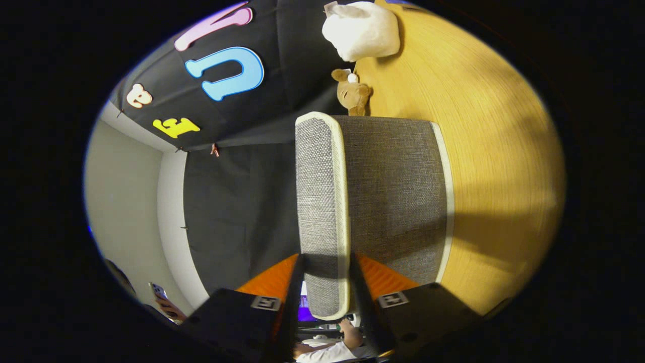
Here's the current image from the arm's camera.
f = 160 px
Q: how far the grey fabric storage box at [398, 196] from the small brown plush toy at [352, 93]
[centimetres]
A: 36.8 cm
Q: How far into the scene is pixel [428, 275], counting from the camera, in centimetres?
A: 13.9 cm
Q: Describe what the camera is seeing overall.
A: A fisheye view shows a grey fabric-covered object with pale trim on a light wood surface, with gripper parts in black and orange at the bottom. A small brown plush toy and a white bundle sit beyond it. Behind is a dark backdrop with colourful letters, and part of a person shows at the bottom edge.
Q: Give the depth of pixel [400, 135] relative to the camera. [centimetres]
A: 14.8 cm
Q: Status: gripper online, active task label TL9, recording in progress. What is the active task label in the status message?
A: TL9
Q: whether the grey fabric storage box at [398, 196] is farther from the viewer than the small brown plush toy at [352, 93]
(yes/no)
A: no
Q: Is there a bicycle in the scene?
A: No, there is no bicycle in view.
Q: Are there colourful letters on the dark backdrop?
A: Yes, there are.
